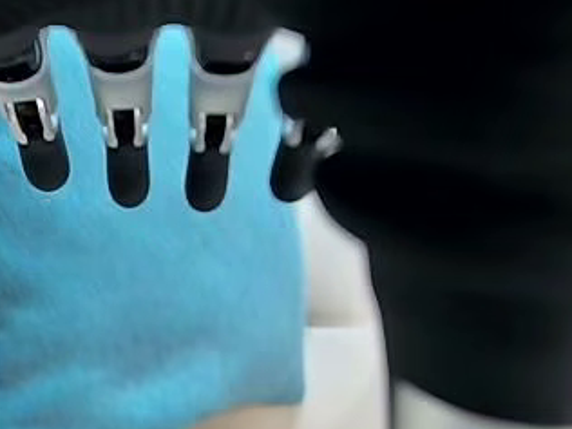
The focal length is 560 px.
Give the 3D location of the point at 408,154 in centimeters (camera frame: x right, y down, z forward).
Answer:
(1.3, -0.6, 6.7)

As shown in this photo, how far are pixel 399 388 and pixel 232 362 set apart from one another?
0.396 metres

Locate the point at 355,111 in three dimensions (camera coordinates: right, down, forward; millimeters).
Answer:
(8, -12, 69)

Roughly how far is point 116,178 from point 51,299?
0.694 ft

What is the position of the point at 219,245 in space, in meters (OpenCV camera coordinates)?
(-0.054, 0.025, 0.456)

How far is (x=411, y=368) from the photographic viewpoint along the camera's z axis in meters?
0.083

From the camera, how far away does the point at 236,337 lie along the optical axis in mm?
468

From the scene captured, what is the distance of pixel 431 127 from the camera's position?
6.3 cm

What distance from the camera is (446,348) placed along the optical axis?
0.076 m

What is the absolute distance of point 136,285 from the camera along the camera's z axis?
39.2cm

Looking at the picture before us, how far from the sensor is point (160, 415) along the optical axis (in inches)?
15.59

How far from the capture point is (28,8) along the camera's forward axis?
0.267 feet

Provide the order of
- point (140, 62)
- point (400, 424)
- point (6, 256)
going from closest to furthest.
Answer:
point (400, 424), point (140, 62), point (6, 256)

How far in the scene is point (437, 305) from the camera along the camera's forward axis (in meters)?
0.073

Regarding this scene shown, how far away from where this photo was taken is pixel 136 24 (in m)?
0.086

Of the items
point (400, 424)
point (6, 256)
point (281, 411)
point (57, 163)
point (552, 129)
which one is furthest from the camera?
point (281, 411)

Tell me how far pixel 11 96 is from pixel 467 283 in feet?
0.380

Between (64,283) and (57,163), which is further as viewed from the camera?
(64,283)

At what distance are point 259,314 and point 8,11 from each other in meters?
0.432

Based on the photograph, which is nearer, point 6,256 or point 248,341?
point 6,256

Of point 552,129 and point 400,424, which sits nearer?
point 552,129
